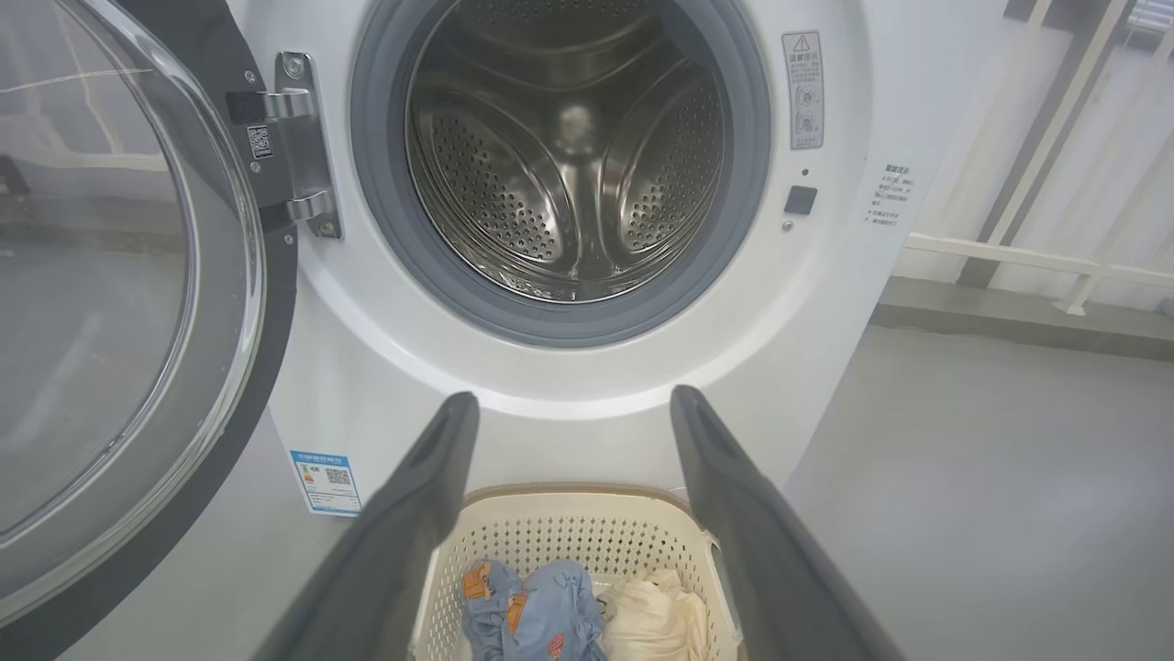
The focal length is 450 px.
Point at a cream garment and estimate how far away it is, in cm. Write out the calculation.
Location: (654, 613)
Edge pixels: (603, 615), (705, 615)
Apparent size = 705 - 603 = 102 px
Real size ≈ 10.4 cm
Distance from the camera = focal length · real size / apparent size = 450 · 10.4 / 102 = 45.9 cm
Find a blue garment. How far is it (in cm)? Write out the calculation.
Location: (560, 622)
Edge pixels: (464, 610), (599, 610)
Apparent size = 599 - 464 = 135 px
Real size ≈ 14.1 cm
Distance from the camera = focal length · real size / apparent size = 450 · 14.1 / 135 = 47.0 cm
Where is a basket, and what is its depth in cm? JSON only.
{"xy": [629, 533], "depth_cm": 53.1}
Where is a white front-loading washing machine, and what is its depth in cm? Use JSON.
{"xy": [552, 205], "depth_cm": 71.4}
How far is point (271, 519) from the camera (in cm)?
57.8
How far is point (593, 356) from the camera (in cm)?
45.6
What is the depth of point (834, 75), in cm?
32.2
